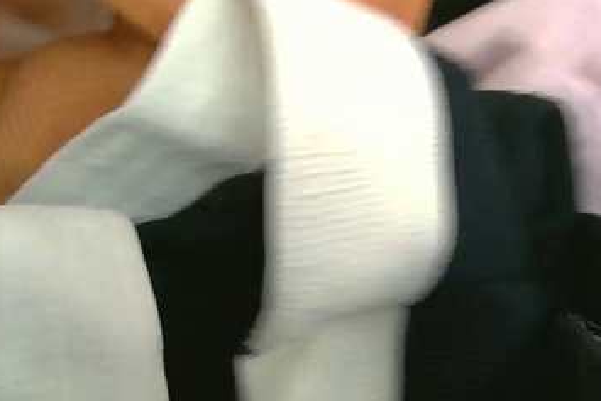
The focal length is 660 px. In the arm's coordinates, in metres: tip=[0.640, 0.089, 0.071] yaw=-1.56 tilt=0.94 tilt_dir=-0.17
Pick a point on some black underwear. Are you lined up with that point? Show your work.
Black underwear: at (518, 246)
Going straight down, the gripper lands at: (358, 327)
Error right in the picture ≈ 0.016 m
Error up in the picture ≈ 0.017 m
Picture right, in the arm's axes = (cos(yaw), sin(yaw)) = (cos(-1.56), sin(-1.56)) = (0.011, -1.000)
Picture up, in the arm's axes = (-sin(yaw), cos(yaw)) = (1.000, 0.011)
Move = error right × picture right + error up × picture up = 0.016 × (0.011, -1.000) + 0.017 × (1.000, 0.011) = (0.017, -0.016) m
Target = tip + move = (0.640, 0.089) + (0.017, -0.016) = (0.657, 0.073) m
Distance to move = √(0.017² + (-0.016)²) = 0.023 m
Lined up (within 0.02 m)? 0.023 ≥ 0.02, so no
